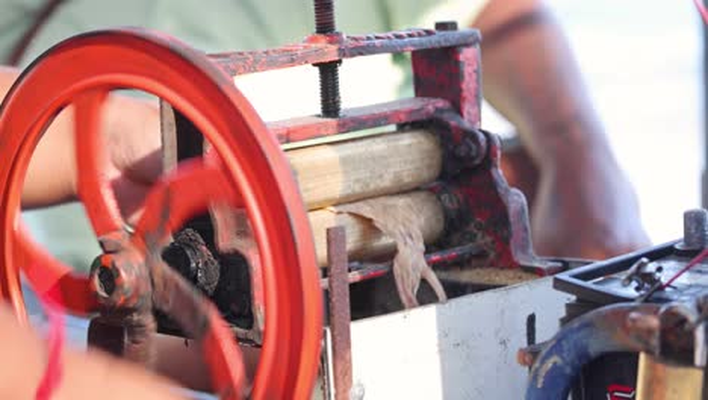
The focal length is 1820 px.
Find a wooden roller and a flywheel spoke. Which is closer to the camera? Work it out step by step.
Wooden roller: at (365, 167), depth ≈ 183.1 cm
Flywheel spoke: at (94, 164), depth ≈ 155.1 cm
Depths: 155.1 < 183.1
Answer: flywheel spoke
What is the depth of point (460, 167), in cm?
191.1
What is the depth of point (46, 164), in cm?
219.8
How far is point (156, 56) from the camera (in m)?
1.46
